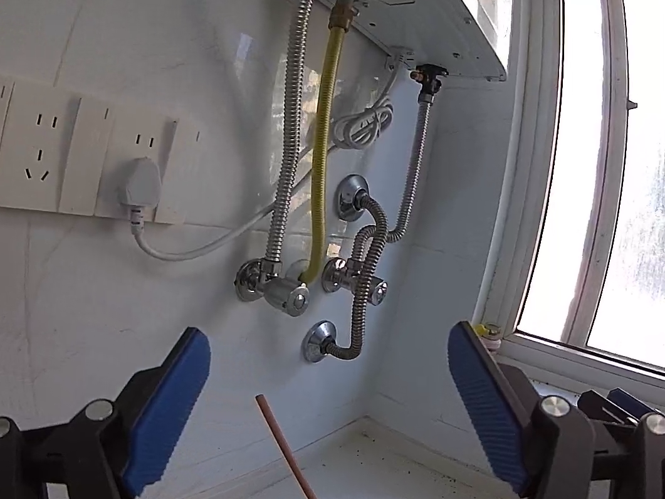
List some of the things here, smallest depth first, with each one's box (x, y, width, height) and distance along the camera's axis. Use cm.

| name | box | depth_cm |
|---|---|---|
| white power plug | [119, 157, 43, 52] | 26.7 |
| white wall socket | [93, 105, 83, 116] | 27.0 |
| silver metal hose | [323, 196, 66, 164] | 44.1 |
| chrome valve | [321, 258, 67, 48] | 50.9 |
| silver metal hose | [352, 100, 80, 161] | 51.2 |

